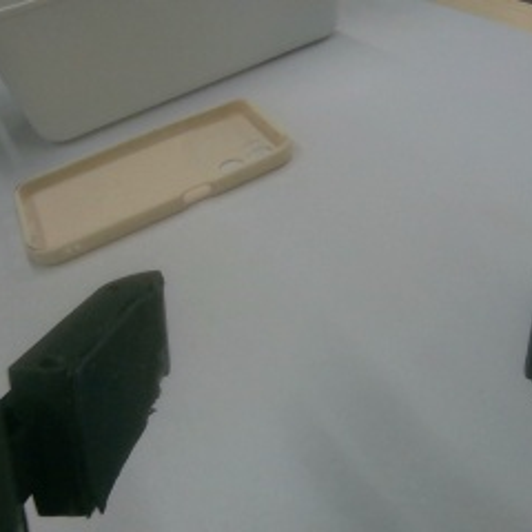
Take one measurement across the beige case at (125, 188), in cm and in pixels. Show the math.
Actual span ≈ 16.6 cm
Endpoints: (23, 230), (277, 128)
Apparent span = sqrt((277 - 23)^2 + (230 - 128)^2) = 274 px
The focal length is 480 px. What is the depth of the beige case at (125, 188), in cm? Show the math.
Depth = focal length * actual span / apparent span = 480 * 16.6 / 274 = 29.1 cm
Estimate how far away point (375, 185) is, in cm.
28.0
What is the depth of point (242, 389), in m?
0.202
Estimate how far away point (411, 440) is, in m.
0.181
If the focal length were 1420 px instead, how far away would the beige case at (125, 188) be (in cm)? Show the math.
Depth = focal length * actual span / apparent span = 1420 * 16.6 / 274 = 86.0 cm
